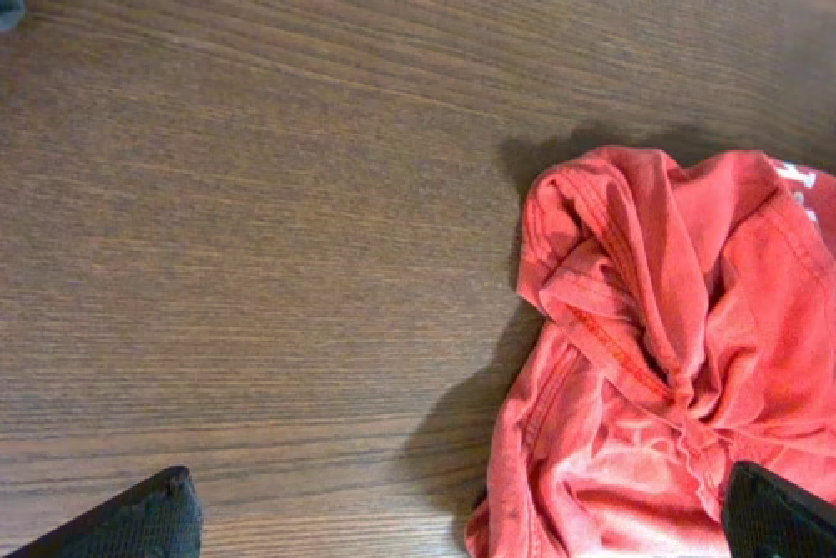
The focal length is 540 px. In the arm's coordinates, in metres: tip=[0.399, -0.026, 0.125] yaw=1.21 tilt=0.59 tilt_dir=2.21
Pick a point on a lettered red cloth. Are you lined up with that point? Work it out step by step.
Lettered red cloth: at (721, 281)
Going straight down, the gripper lands at: (347, 392)
Error right in the image ~ 0.176 m
Error up in the image ~ 0.052 m
Image right, in the arm's axes = (cos(yaw), sin(yaw)) = (cos(1.21), sin(1.21)) = (0.353, 0.936)
Image up, in the arm's axes = (-sin(yaw), cos(yaw)) = (-0.936, 0.353)
Move = error right * image right + error up * image up = 0.176 * (0.353, 0.936) + 0.052 * (-0.936, 0.353) = (0.013, 0.183) m
New position = tip + move = (0.399, -0.026) + (0.013, 0.183) = (0.412, 0.157) m
Distance to move = sqrt(0.013**2 + 0.183**2) = 0.183 m
Lined up (within 0.02 m)? 0.183 >= 0.02, so no
